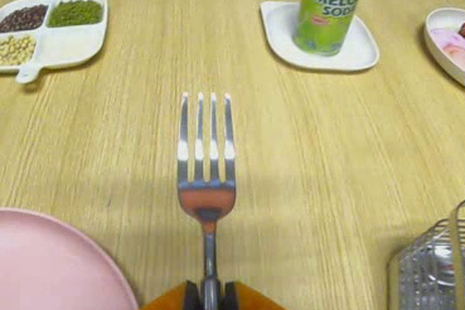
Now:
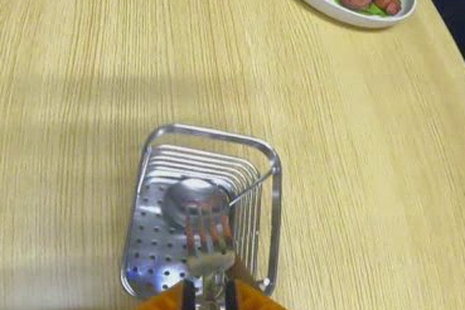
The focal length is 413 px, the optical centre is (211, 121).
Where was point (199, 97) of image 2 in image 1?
[417, 181]
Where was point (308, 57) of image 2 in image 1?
out of view
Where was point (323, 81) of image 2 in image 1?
out of view
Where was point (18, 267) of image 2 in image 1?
out of view
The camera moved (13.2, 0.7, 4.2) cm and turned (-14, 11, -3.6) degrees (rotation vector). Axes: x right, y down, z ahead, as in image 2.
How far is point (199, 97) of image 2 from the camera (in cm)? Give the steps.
Match in image 1: (417, 181)
Lens distortion: too large to triangulate
Depth ≈ 34.9 cm
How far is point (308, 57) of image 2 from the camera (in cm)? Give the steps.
Match in image 1: out of view, so can't triangulate
Depth ≈ 39.7 cm
